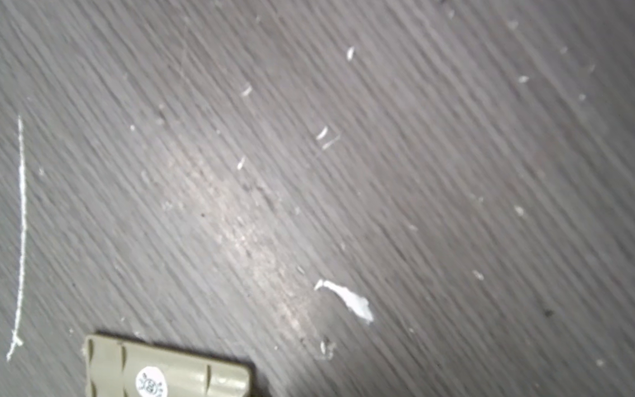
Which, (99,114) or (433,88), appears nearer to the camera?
(433,88)

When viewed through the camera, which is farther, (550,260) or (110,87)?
(110,87)

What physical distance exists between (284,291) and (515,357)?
0.185 feet

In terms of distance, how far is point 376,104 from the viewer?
0.287ft

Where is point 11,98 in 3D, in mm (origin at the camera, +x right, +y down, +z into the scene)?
(-93, -28, 113)

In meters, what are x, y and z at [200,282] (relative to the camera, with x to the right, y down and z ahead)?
(-0.033, 0.022, 0.102)

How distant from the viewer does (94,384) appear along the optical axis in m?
0.113

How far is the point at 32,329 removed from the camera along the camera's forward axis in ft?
0.393

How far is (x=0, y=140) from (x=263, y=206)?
0.292 feet

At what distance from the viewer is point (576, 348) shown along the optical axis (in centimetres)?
8.1

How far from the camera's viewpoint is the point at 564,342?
0.267 feet

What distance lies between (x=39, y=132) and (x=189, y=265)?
0.196ft

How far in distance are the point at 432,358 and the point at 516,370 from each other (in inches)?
0.71

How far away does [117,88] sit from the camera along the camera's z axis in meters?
0.104

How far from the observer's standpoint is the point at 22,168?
11.5cm

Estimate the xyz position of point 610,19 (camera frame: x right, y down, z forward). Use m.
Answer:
(0.055, -0.031, 0.076)

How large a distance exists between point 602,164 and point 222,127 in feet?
0.275

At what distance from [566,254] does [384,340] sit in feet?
0.142

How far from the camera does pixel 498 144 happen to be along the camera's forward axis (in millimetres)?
82

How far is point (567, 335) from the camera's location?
3.20 inches

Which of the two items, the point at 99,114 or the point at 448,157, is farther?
the point at 99,114
